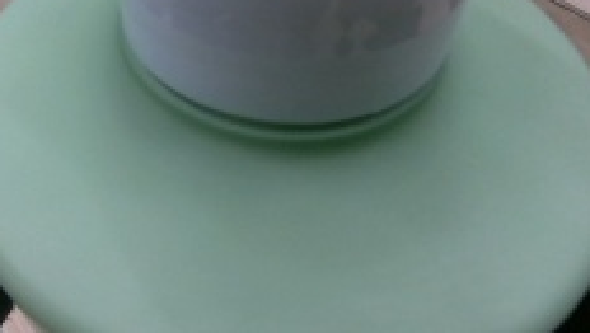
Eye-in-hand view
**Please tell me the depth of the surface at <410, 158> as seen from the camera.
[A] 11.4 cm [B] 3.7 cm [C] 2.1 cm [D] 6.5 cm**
D

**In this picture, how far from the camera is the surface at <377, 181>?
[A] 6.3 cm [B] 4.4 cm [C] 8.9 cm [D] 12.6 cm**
A

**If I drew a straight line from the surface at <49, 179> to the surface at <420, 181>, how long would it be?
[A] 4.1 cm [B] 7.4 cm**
A

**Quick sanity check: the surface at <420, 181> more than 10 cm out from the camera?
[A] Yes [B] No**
B

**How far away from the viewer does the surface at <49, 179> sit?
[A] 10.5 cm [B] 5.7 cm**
B

